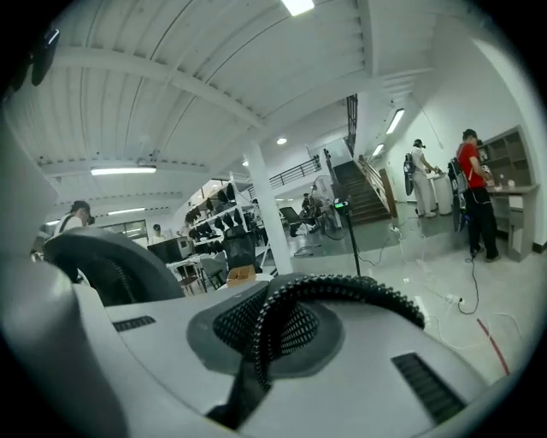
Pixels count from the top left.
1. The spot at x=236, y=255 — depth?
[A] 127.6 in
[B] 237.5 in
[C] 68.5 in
C
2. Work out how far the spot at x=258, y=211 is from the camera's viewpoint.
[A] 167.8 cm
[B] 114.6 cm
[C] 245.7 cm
C
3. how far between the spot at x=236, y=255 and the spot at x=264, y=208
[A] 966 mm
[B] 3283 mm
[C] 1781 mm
A
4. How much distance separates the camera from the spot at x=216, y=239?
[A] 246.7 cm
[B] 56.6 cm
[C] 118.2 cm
A
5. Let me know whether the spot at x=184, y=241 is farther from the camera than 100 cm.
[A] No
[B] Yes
B
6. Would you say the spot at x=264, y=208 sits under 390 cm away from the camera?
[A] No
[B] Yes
B
